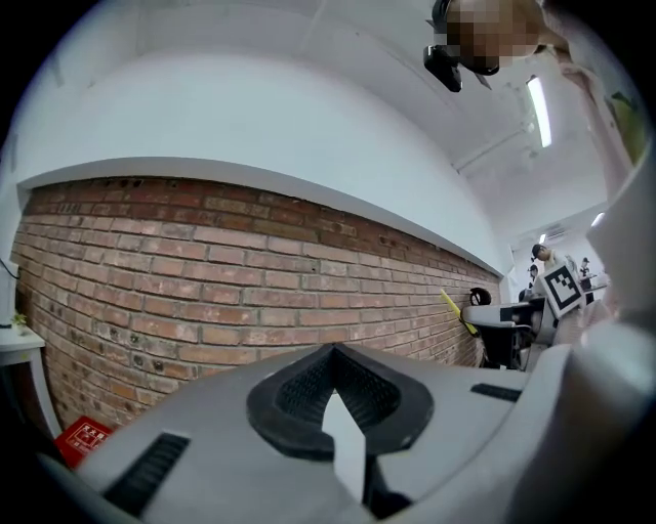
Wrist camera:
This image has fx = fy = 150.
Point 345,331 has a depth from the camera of 52 cm.
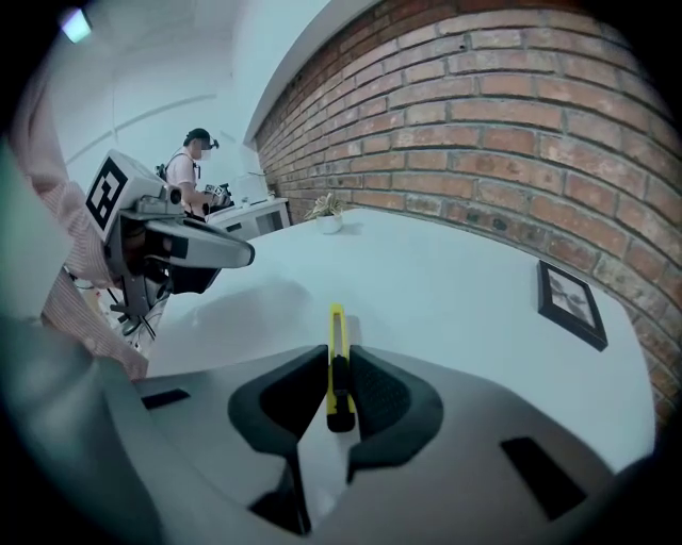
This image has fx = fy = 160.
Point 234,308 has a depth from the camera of 19 cm.
